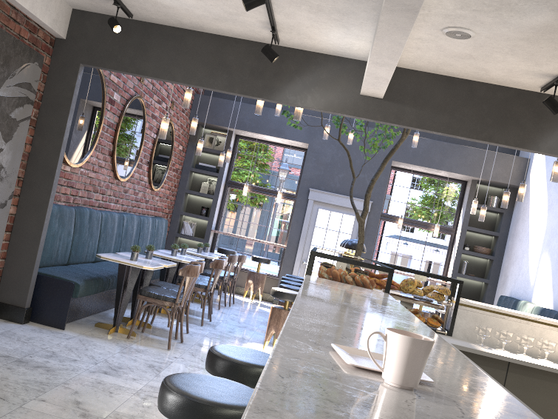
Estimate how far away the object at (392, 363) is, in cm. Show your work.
Opposite edges: (332, 344), (424, 367)
Physical size ≈ 19.0 cm
Size in pixels = √((424 - 332)² + (367 - 344)²) = 95 px
Focal length ≈ 660 px
Depth = focal length · physical size / size in pixels = 660 · 19.0 / 95 = 132.0 cm
